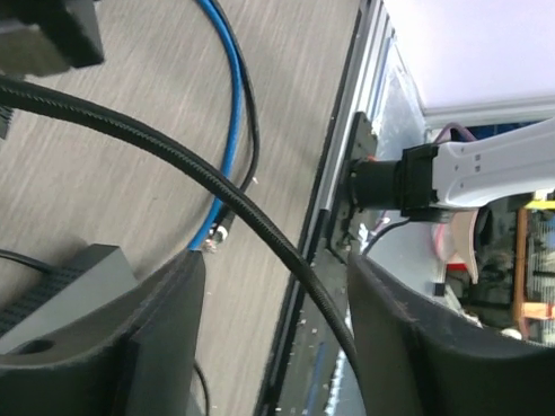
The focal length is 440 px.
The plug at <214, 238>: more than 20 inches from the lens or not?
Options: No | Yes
No
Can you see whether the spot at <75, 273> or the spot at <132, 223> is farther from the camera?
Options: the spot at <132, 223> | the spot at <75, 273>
the spot at <132, 223>
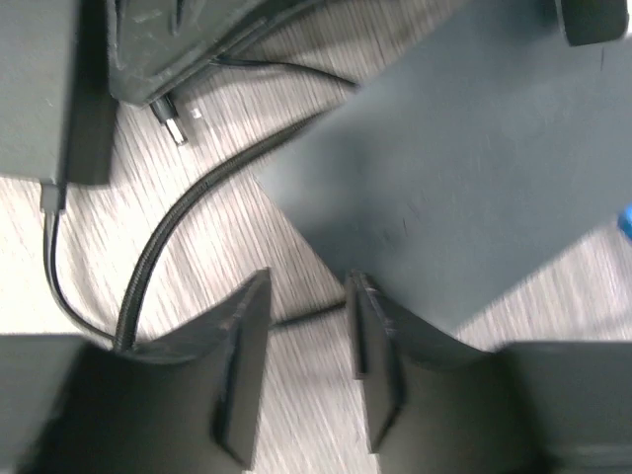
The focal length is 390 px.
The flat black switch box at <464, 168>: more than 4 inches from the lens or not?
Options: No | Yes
Yes
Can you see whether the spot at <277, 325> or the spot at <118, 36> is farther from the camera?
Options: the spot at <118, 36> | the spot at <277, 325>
the spot at <277, 325>
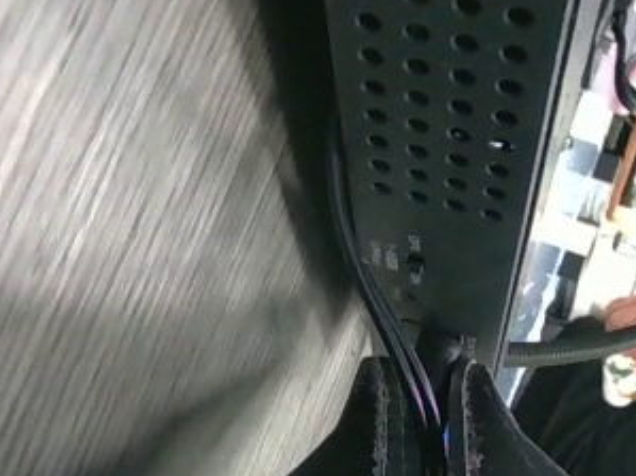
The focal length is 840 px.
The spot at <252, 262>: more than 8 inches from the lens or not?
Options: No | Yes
No
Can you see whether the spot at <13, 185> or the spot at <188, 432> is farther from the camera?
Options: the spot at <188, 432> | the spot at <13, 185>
the spot at <188, 432>
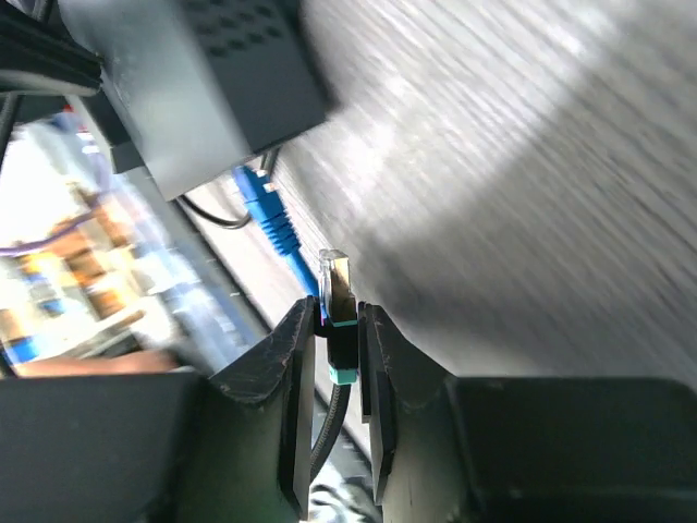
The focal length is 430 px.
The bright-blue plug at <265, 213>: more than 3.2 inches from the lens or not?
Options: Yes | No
Yes
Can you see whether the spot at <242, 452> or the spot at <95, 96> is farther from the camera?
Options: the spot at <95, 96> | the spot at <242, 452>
the spot at <95, 96>
